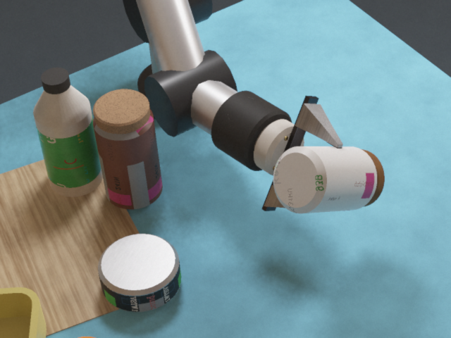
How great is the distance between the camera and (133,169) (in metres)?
1.20

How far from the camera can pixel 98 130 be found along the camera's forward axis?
1174 mm

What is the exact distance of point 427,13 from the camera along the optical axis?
262.3 centimetres

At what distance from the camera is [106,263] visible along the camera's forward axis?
114.2 cm

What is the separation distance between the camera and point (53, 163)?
1.23m

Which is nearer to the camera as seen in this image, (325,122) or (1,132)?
(325,122)

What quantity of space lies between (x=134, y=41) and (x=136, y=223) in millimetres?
1427

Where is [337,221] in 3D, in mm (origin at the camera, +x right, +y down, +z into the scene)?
(124, 58, 1217)

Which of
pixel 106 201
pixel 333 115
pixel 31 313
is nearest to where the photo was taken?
pixel 31 313

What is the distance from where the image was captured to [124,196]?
1224mm

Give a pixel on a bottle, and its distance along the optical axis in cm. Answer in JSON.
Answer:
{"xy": [67, 136], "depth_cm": 120.0}

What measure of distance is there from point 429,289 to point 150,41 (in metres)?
0.41

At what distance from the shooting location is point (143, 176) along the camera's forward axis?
3.962ft

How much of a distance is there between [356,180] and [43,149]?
0.36 metres

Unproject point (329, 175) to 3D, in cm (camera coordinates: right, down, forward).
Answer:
(9.9, 0.6, 105.1)

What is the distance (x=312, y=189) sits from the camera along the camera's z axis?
41.40 inches

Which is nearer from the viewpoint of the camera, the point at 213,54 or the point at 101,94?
the point at 213,54

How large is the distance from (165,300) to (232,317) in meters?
0.07
